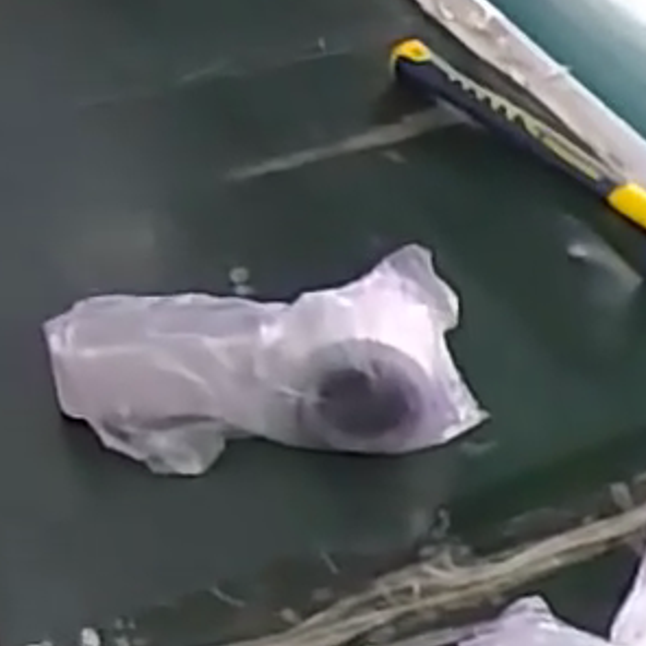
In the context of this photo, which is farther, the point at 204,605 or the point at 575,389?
the point at 575,389

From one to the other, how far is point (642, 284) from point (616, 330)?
1.62 inches

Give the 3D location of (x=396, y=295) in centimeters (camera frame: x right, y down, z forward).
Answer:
(3.1, -1.2, 59.4)

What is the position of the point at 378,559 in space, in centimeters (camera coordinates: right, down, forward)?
(2.3, 9.8, 57.0)

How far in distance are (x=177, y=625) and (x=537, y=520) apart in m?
0.158

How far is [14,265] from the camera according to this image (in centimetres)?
73.3

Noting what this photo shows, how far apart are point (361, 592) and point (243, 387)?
0.100 metres

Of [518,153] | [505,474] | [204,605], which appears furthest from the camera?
[518,153]

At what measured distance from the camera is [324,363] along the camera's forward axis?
0.580m

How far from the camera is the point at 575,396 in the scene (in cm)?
64.8

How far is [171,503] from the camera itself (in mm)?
592

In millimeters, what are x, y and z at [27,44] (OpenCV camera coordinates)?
(-186, -175, 875)

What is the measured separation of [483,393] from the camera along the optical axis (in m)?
0.646

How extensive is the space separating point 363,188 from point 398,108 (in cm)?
7.9

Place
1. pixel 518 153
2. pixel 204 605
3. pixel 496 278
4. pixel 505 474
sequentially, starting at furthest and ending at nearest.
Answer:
pixel 518 153 → pixel 496 278 → pixel 505 474 → pixel 204 605

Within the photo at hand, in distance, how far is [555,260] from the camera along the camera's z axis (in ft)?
2.344

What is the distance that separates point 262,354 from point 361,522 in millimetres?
82

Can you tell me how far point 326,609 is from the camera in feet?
1.802

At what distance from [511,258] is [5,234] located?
0.271 meters

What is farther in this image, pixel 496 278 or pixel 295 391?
pixel 496 278

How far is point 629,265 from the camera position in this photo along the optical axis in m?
0.717

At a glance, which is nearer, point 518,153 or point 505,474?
point 505,474

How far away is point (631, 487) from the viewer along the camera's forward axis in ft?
1.978
